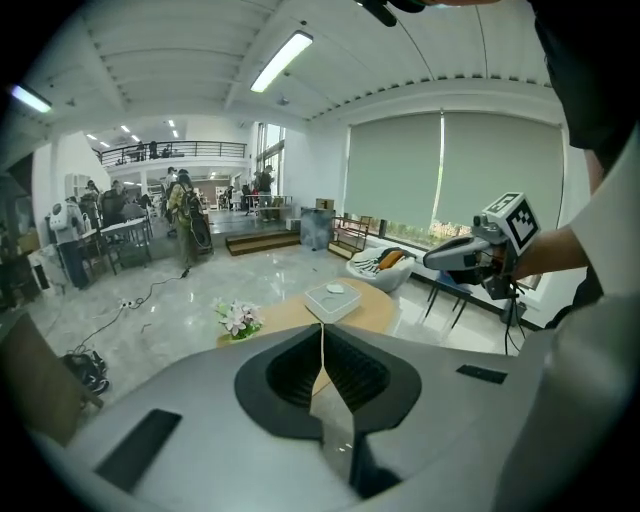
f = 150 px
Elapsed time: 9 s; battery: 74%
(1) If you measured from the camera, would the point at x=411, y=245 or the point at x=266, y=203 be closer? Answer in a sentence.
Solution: When the point at x=411, y=245 and the point at x=266, y=203 are compared by distance to the camera, the closer is the point at x=411, y=245.
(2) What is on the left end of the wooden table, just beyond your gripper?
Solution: Pink and white flowers
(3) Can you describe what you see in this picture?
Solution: A fisheye view over a gripper shows a wooden table with flowers and a pale container in a large bright hall, with another gripper-like device held at the right and people in the background.
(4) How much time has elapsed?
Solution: 9 s
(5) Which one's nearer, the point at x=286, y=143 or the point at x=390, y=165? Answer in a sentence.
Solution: Comparing how far the point at x=286, y=143 and the point at x=390, y=165 are from the camera, the nearer is the point at x=390, y=165.
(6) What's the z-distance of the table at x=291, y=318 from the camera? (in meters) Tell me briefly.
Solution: The depth of the table at x=291, y=318 is 0.7 m.
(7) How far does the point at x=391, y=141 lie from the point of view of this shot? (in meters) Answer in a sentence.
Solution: The distance from the camera to the point at x=391, y=141 comes out to 2.1 m.
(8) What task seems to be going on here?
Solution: Hand-held grippers seem to be getting used around a small wooden table holding a white container.
